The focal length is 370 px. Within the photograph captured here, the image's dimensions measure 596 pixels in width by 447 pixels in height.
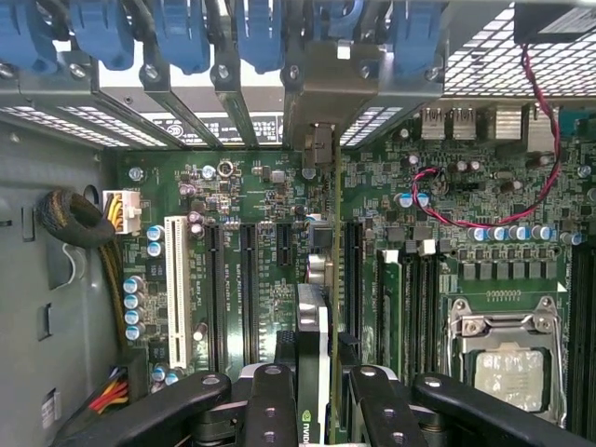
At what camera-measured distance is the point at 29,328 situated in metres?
0.147

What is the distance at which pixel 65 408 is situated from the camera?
168 millimetres

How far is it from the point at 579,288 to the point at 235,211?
0.219 m

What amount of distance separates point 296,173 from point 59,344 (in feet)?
0.481

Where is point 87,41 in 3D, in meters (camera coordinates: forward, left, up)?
(0.091, 0.053, 0.047)

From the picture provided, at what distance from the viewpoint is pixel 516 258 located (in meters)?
0.224

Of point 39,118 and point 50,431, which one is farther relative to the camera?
point 50,431

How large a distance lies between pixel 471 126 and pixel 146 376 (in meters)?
0.233

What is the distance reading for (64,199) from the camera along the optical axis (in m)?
0.155

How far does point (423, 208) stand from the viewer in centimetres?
20.6

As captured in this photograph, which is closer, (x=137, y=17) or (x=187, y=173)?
(x=137, y=17)

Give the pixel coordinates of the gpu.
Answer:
(313, 326)

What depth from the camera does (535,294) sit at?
22.6cm

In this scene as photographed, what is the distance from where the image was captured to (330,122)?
138 mm

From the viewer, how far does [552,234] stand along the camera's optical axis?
22.4cm

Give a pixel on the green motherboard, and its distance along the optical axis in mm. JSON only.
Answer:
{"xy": [260, 270], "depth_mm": 218}

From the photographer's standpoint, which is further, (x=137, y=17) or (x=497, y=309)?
(x=497, y=309)

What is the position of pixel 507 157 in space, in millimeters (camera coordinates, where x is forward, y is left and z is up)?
(213, -123, 41)

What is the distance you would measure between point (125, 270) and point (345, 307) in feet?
0.432
